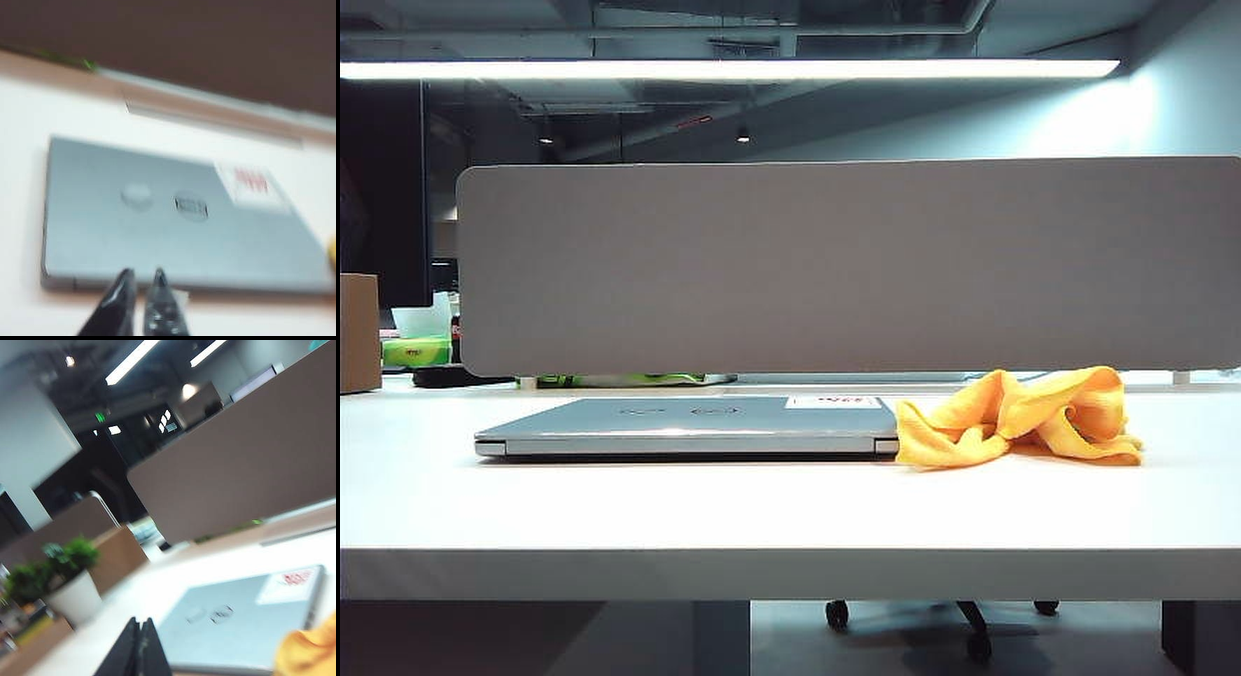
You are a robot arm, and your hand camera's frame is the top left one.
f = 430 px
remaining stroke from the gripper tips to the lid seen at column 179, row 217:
29 cm
